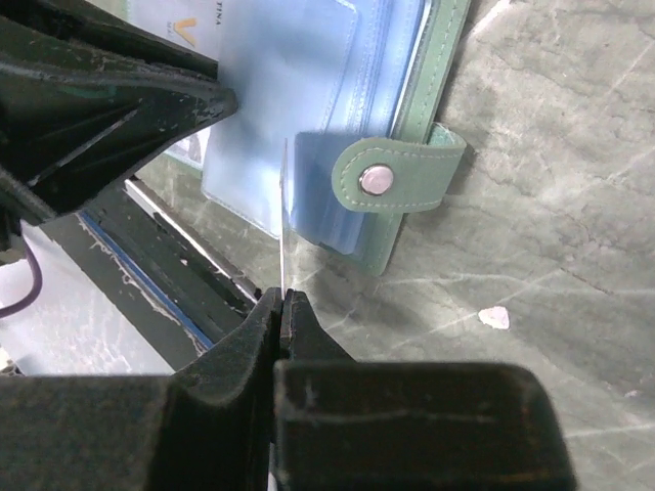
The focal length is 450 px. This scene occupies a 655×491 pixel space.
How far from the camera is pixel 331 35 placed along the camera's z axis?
14.0 centimetres

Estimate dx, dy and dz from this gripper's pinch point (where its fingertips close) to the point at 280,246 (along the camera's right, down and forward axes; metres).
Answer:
(-0.007, -0.018, 0.041)

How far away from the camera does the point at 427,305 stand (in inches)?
6.68

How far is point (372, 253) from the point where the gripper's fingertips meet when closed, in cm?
3.9

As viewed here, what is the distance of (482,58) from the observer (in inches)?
5.02

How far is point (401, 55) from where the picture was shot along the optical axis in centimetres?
13.3

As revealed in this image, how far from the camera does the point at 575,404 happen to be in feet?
0.491

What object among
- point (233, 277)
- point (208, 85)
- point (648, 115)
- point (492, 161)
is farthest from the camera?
point (233, 277)

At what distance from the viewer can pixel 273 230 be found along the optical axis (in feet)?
0.628

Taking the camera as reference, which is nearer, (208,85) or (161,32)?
(208,85)

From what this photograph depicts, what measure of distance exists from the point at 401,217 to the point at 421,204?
23mm

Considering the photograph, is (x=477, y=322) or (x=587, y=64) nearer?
(x=587, y=64)

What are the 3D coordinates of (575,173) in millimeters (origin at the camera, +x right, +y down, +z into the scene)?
(68, -20, 125)

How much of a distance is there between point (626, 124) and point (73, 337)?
0.463 metres

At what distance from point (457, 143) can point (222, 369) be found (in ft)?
0.319

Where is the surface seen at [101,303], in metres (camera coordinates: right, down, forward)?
(-0.180, 0.046, 0.343)

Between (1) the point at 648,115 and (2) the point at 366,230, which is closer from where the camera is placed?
(1) the point at 648,115

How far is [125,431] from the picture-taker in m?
0.031

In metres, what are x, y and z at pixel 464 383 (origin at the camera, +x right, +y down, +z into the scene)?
(0.010, 0.010, 0.034)

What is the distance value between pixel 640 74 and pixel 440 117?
0.166 feet

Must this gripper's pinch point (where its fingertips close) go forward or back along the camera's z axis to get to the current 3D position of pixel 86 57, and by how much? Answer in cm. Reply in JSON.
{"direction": "back", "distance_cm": 2.6}

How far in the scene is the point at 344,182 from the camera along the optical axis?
0.121m

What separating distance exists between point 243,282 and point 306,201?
7.7 centimetres

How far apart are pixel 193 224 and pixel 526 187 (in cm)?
16.9

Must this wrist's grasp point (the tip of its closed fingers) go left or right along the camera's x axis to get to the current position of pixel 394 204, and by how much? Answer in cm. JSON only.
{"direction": "right", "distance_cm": 3.3}

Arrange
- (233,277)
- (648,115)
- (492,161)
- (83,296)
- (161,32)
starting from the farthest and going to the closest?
(83,296), (233,277), (161,32), (492,161), (648,115)

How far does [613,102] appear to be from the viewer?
114 millimetres
